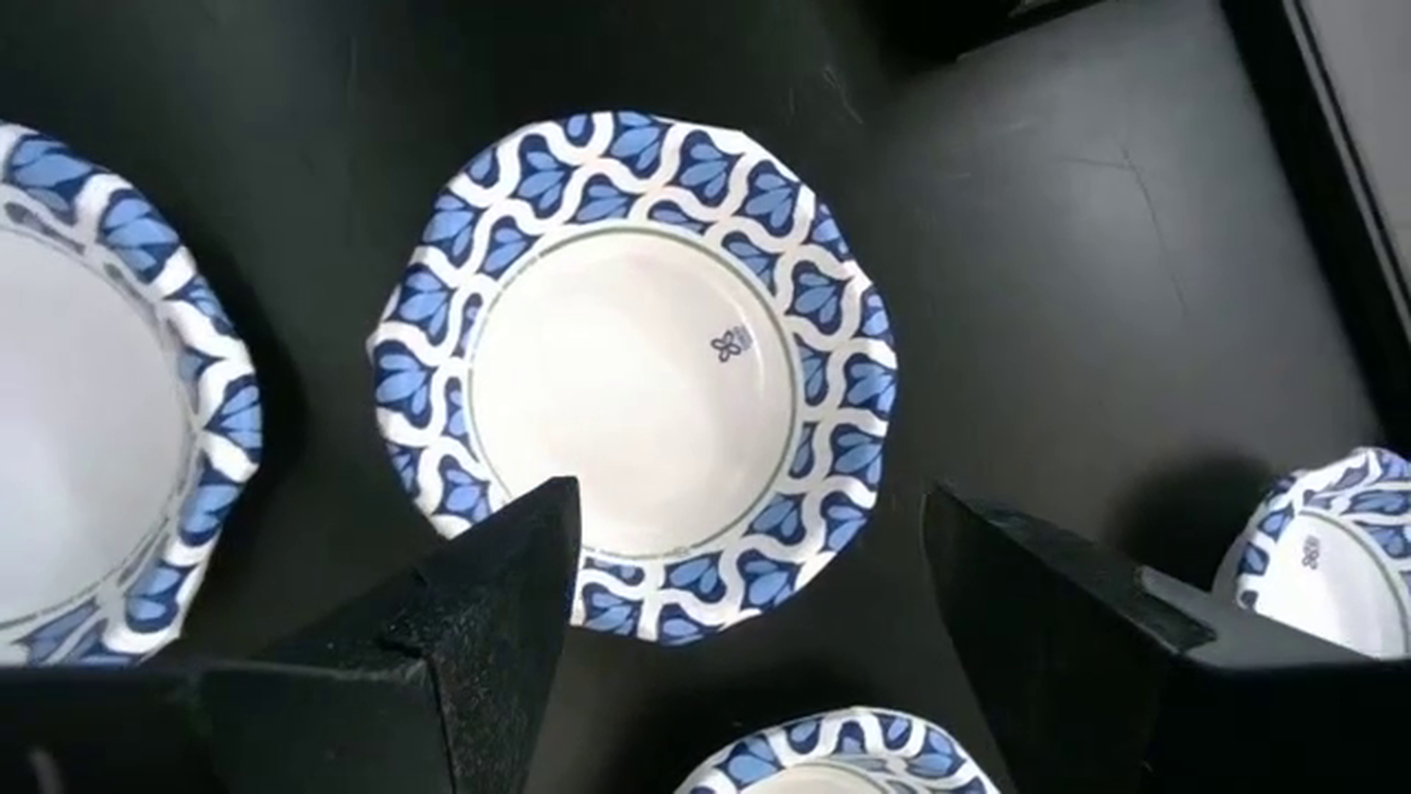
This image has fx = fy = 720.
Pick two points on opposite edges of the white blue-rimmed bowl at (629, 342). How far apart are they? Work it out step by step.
True size ≈ 18.4 cm
Opposite edges: (429, 222), (865, 518)
Size in the image = √((865 − 429)² + (518 − 222)²) = 527 px
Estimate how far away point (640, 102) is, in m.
0.30
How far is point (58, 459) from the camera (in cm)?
23.1
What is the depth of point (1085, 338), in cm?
35.8
